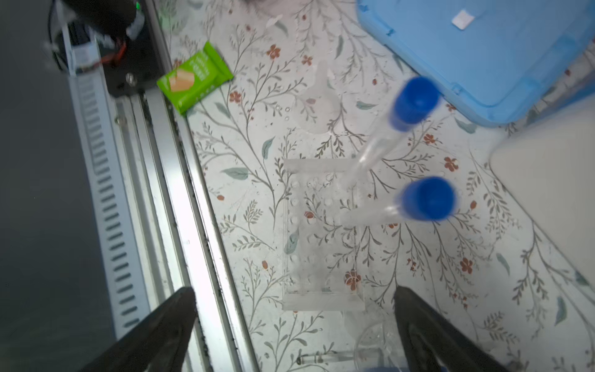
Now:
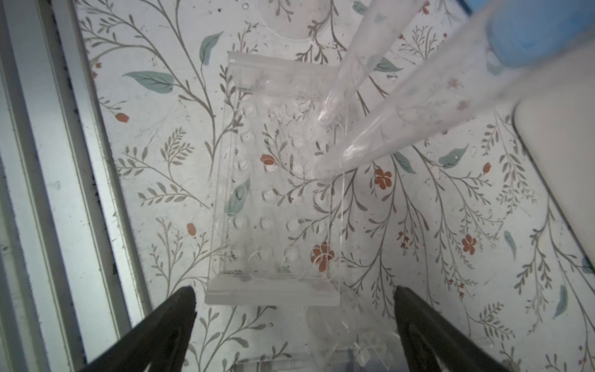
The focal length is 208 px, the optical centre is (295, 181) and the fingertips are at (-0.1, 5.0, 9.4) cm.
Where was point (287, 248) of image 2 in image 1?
[327, 275]
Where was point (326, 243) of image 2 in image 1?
[354, 269]
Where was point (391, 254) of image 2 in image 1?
[404, 276]
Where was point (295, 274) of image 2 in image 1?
[334, 292]
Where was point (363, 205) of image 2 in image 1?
[378, 241]
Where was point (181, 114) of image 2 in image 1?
[254, 191]
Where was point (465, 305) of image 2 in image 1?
[470, 314]
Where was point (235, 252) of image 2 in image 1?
[293, 278]
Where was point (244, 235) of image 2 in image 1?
[298, 267]
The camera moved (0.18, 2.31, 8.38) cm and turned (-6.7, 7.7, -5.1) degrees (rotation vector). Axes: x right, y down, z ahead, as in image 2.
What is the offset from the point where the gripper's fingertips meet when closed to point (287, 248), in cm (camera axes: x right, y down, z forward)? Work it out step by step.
In image 1: (327, 275)
Lens distortion: small
Corrected for the turn = (327, 275) rotated by (6.7, -7.7, 5.1) degrees = (291, 247)
Parallax in x = 291 − 287 = 4 px, too small to triangulate
Estimated depth ≈ 15.2 cm
Right of the camera ≈ -0.6 cm
Down from the camera ≈ 4.6 cm
From the fingertips = (right, down, depth) − fingertips = (-0.6, 4.6, 15.2) − (-0.1, 5.0, 9.4) = (-0.5, -0.4, 5.8) cm
Between the fingers? no
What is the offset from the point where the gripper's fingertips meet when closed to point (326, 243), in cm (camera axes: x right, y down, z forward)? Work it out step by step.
In image 1: (354, 269)
Lens distortion: small, but non-square pixels can throw off triangulation
Estimated depth ≈ 15.6 cm
Right of the camera ≈ 2.3 cm
Down from the camera ≈ 4.4 cm
From the fingertips = (right, down, depth) − fingertips = (2.3, 4.4, 15.6) − (-0.1, 5.0, 9.4) = (2.4, -0.6, 6.2) cm
Between the fingers? no
